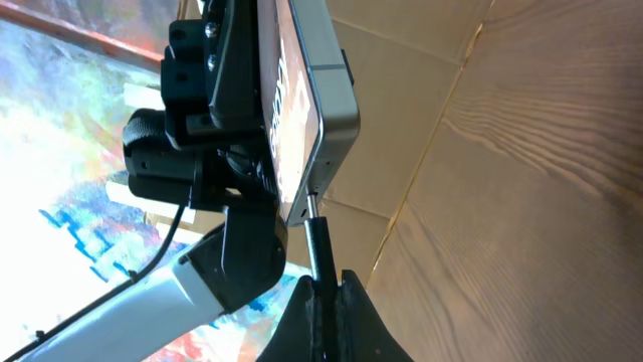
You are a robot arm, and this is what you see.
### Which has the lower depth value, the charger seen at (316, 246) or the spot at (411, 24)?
the charger seen at (316, 246)

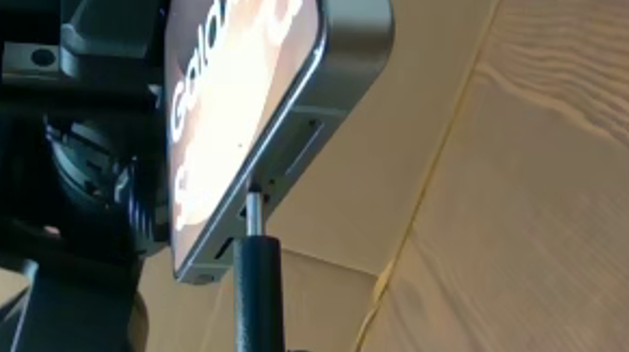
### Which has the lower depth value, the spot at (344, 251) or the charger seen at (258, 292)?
the charger seen at (258, 292)

